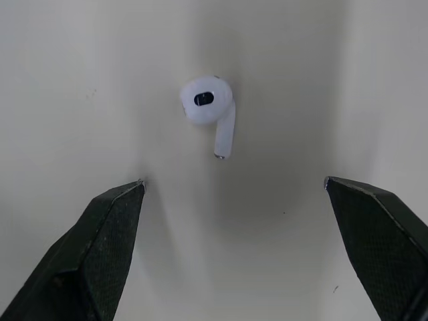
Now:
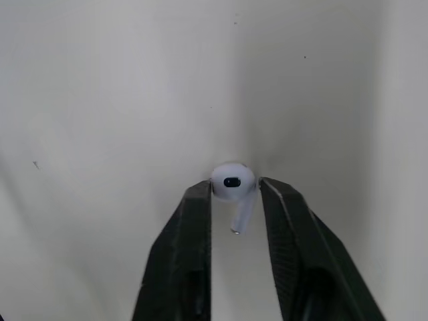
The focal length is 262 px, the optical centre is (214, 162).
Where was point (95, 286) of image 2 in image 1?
[40, 236]
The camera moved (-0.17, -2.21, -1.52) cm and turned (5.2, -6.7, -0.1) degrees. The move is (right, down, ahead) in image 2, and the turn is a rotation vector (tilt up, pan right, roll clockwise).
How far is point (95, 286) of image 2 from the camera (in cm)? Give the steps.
In image 1: (40, 236)
Lens distortion: small
With the camera's turn undone = (40, 236) rotated by (-5.2, 6.7, 0.1) degrees = (77, 256)
Parallax in y = 256 - 286 = -30 px
Pixels from centre = 256 - 162 = 94 px
Depth = (focal length * move down - pixels from centre * move ahead) / parallax = (262 * (-2.21) - 94 * (-1.52)) / (-30) = (-579.02 - (-142.88)) / (-30) = -436.14 / (-30) = 14.5 cm
